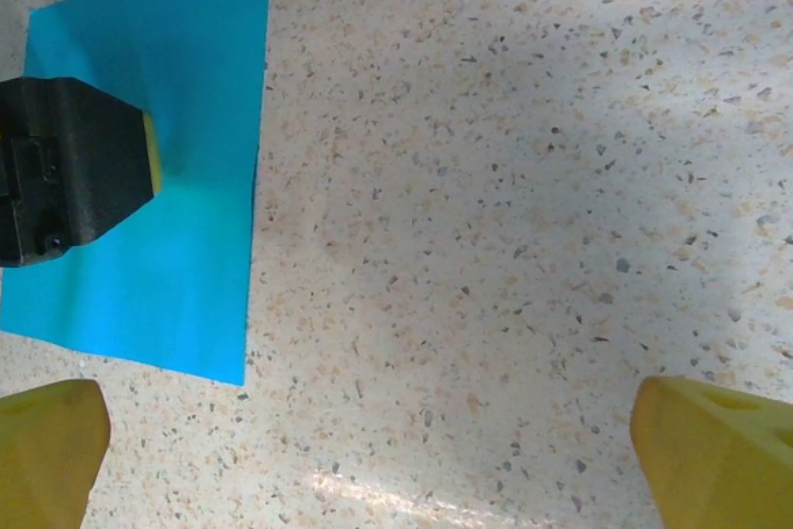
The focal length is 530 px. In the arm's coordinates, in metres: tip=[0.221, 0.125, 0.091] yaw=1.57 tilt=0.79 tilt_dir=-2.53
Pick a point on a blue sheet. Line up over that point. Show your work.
Blue sheet: at (169, 38)
Going straight down, the gripper lands at: (501, 355)
Error right in the picture ≈ -0.153 m
Error up in the picture ≈ 0.143 m
Picture right, in the arm's axes = (cos(yaw), sin(yaw)) = (cos(1.57), sin(1.57)) = (0.001, 1.000)
Picture up, in the arm's axes = (-sin(yaw), cos(yaw)) = (-1.000, 0.001)
Move = error right * picture right + error up * picture up = -0.153 * (0.001, 1.000) + 0.143 * (-1.000, 0.001) = (-0.143, -0.153) m
New position = tip + move = (0.221, 0.125) + (-0.143, -0.153) = (0.078, -0.028) m
Distance to move = sqrt((-0.143)^2 + (-0.153)^2) = 0.209 m
Lined up before the move (within 0.02 m)? 0.209 >= 0.02, so no
